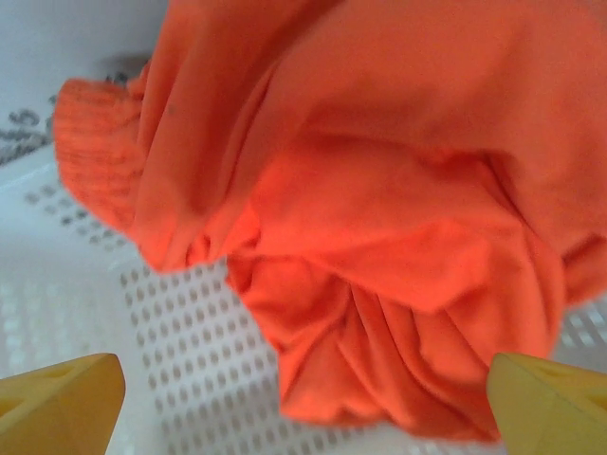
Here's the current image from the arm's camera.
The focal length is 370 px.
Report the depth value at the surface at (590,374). 0.077m.
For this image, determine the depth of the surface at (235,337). 0.266m.
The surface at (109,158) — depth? 0.174m.
